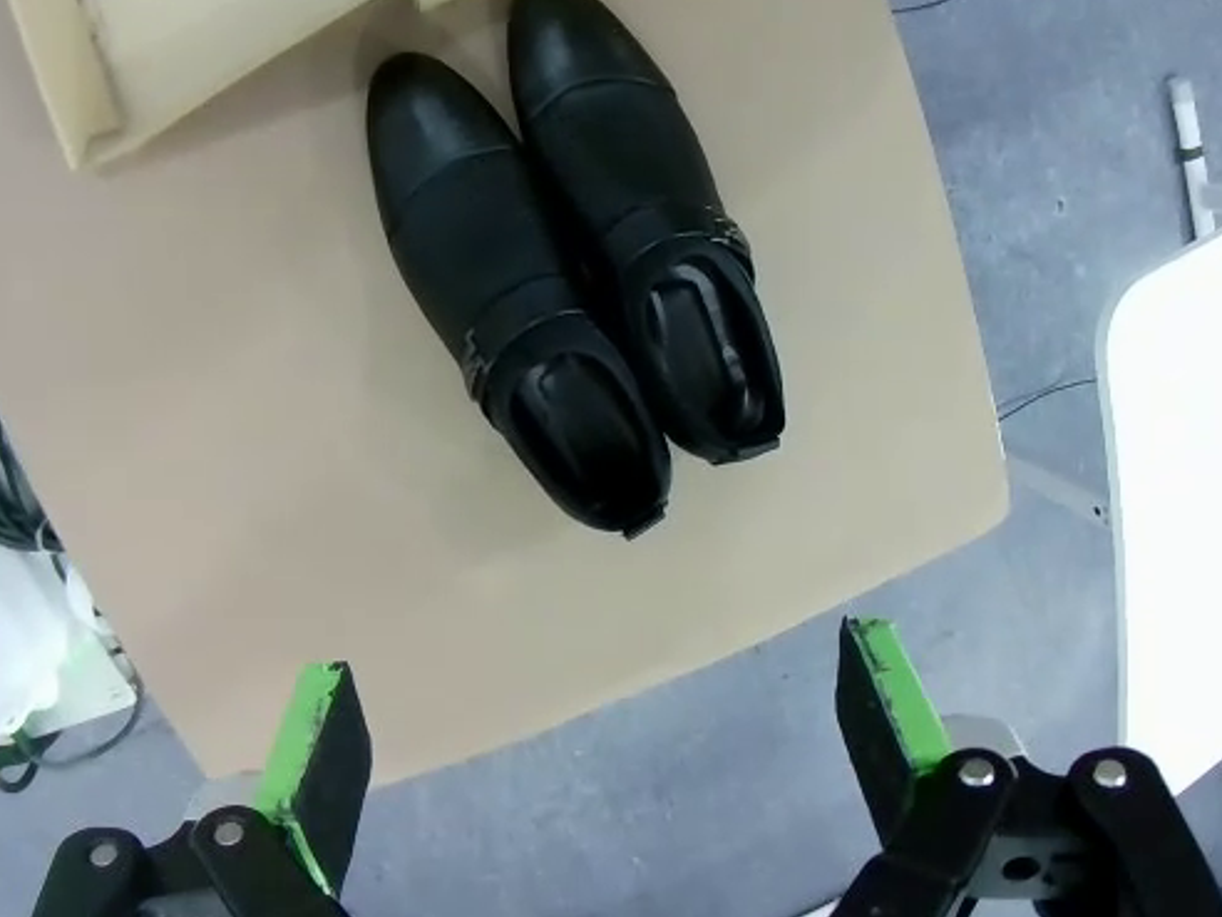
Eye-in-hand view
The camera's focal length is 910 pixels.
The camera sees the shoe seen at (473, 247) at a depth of 0.436 metres.
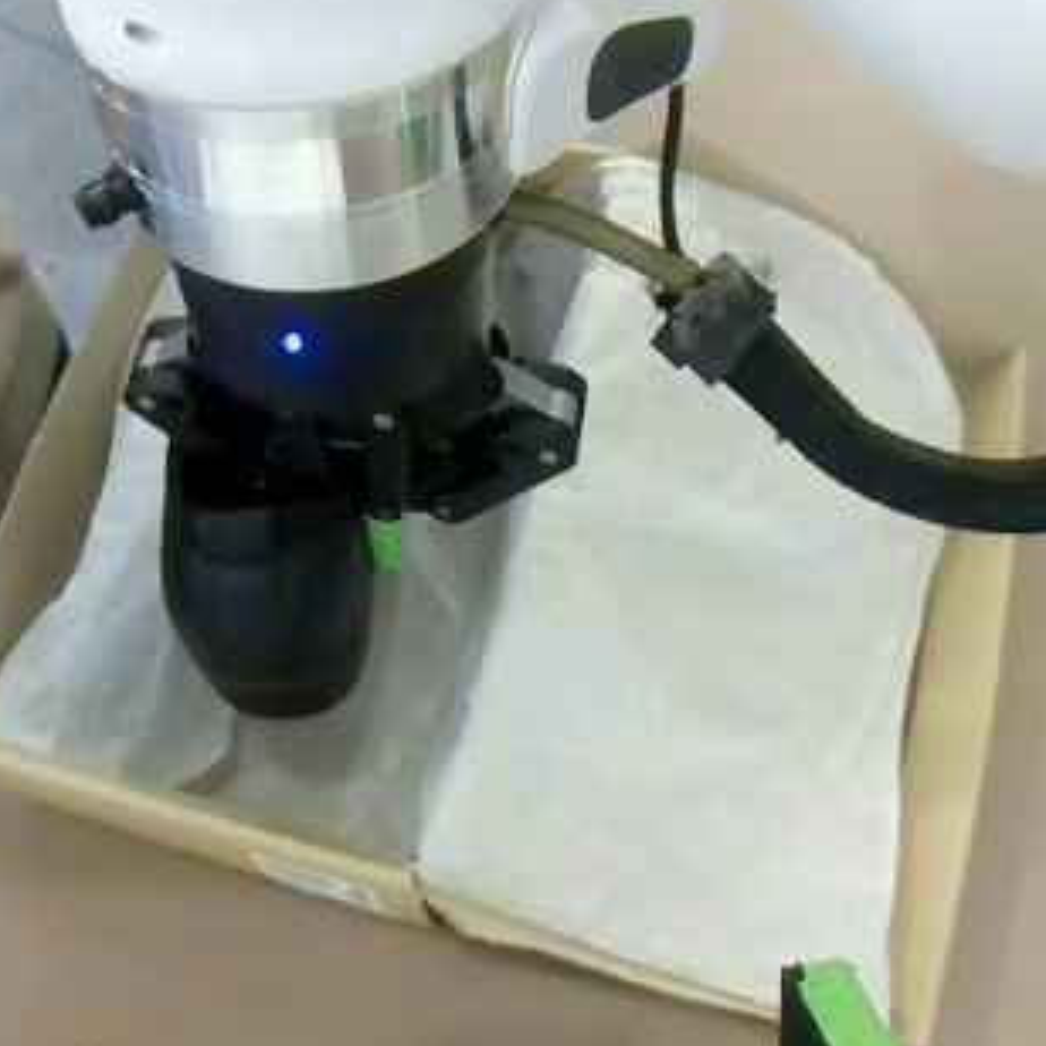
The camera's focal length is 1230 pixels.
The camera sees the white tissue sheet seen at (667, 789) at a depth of 0.454 metres.
